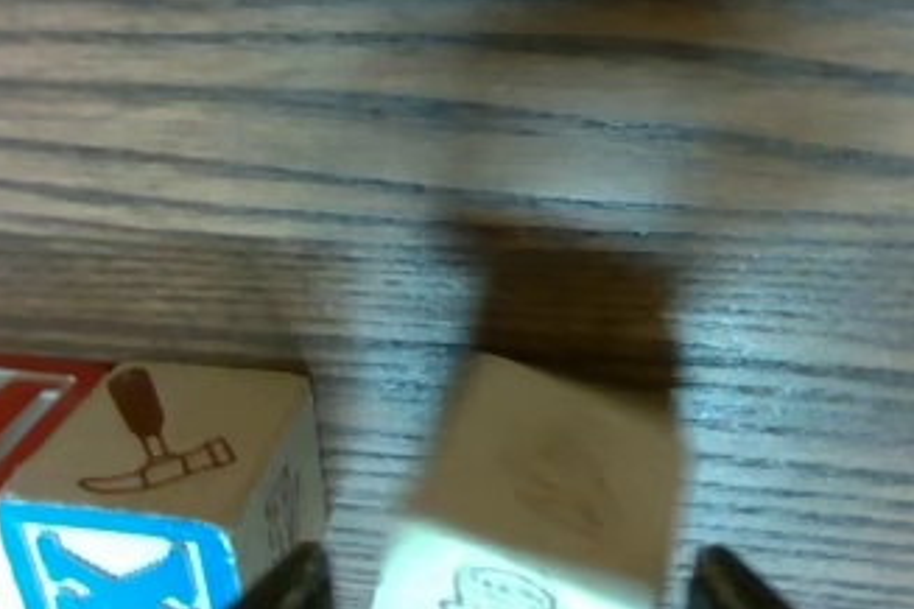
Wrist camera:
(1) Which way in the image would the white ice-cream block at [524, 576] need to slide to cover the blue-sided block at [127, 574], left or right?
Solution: left
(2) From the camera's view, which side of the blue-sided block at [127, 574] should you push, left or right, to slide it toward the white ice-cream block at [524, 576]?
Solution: left
